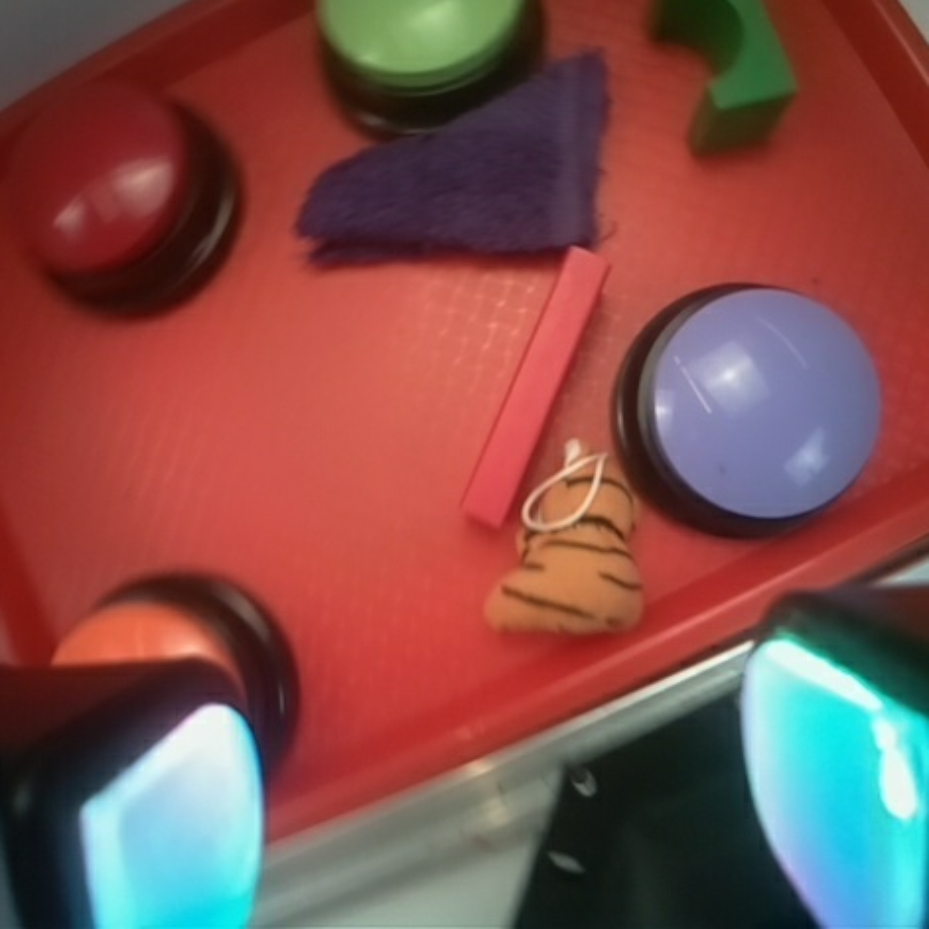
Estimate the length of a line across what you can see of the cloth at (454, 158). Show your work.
Actual size: about 9.1 cm
Endpoints: (336, 164), (600, 151)
Size in the image = sqrt((600 - 336)^2 + (164 - 151)^2) = 264 px
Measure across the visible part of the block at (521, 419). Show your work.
Actual size: about 9.3 cm
Endpoints: (479, 522), (590, 252)
Size in the image = sqrt((590 - 479)^2 + (522 - 252)^2) = 292 px
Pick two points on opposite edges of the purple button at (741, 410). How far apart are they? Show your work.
Actual size: about 8.0 cm
Endpoints: (627, 467), (864, 349)
Size in the image = sqrt((864 - 627)^2 + (467 - 349)^2) = 265 px
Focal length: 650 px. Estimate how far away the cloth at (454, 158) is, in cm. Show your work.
Depth = focal length * actual size / size in the image = 650 * 9.1 / 264 = 22.4 cm
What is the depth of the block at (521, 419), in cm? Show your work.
Depth = focal length * actual size / size in the image = 650 * 9.3 / 292 = 20.7 cm
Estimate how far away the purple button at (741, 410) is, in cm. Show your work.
Depth = focal length * actual size / size in the image = 650 * 8.0 / 265 = 19.6 cm
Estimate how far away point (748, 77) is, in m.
0.207
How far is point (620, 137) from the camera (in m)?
0.237
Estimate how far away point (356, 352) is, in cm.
23.5
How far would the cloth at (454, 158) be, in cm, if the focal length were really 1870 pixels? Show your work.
Depth = focal length * actual size / size in the image = 1870 * 9.1 / 264 = 64.5 cm
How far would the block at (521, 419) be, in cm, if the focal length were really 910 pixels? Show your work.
Depth = focal length * actual size / size in the image = 910 * 9.3 / 292 = 29.0 cm
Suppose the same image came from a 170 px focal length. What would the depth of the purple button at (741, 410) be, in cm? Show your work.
Depth = focal length * actual size / size in the image = 170 * 8.0 / 265 = 5.1 cm
